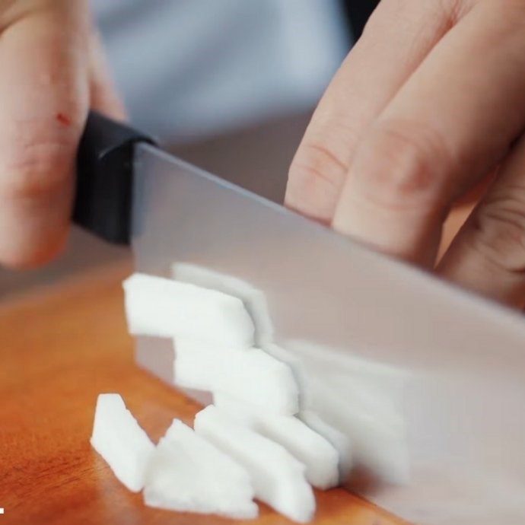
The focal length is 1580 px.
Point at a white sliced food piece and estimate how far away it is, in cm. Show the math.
Pixel: (185, 312)
Opposite edges: (125, 297), (253, 329)
Apparent span = √((253 - 125)² + (329 - 297)²) = 132 px
Physical span ≈ 2.6 cm
Depth = focal length × physical span / apparent span = 1580 × 2.6 / 132 = 31.1 cm
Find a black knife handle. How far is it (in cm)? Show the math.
Pixel: (106, 178)
Opposite edges: (104, 239), (107, 119)
Apparent span = √((107 - 104)² + (239 - 119)²) = 120 px
Physical span ≈ 2.5 cm
Depth = focal length × physical span / apparent span = 1580 × 2.5 / 120 = 32.9 cm
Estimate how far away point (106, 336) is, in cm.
36.2
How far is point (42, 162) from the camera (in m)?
0.324
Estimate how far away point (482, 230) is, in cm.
28.0
